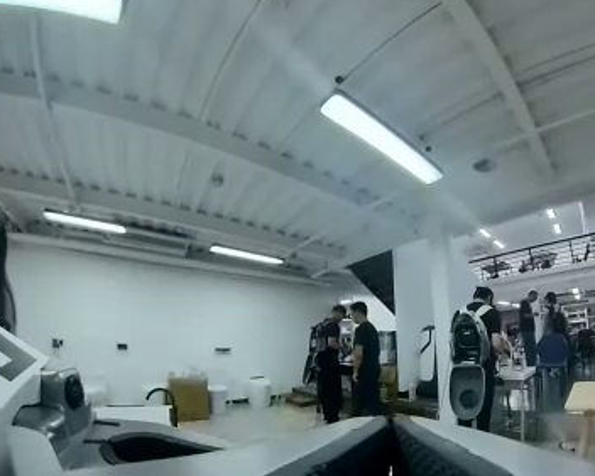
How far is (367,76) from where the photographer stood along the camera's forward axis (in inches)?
67.75

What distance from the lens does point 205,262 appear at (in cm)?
505.0

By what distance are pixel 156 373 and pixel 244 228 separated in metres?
3.157

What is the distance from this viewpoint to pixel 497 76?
4.030ft

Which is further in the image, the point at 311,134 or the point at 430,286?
the point at 430,286

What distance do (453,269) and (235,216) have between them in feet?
10.583

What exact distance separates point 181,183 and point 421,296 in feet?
11.784

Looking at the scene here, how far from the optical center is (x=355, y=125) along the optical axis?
5.793ft

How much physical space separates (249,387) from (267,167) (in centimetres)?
424.6

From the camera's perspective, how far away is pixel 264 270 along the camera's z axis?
5.479 meters

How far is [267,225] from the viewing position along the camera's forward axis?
416.1 centimetres

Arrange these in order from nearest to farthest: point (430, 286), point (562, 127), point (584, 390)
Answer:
point (584, 390)
point (562, 127)
point (430, 286)

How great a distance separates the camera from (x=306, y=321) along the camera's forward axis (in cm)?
576.0

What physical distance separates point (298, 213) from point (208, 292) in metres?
2.710

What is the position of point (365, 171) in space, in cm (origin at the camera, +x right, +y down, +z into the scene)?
(69.8, -73.6, 272.2)

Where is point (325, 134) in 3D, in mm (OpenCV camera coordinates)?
(212, -937, 2326)

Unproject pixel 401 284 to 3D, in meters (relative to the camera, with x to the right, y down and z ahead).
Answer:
(1.595, 0.705, 3.727)

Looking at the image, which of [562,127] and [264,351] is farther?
[264,351]

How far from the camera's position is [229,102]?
6.939ft

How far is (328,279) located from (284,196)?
10.835 ft

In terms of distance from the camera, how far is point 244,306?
17.715ft

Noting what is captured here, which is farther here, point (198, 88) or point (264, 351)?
point (264, 351)

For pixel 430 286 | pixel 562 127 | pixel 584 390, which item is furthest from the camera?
pixel 430 286
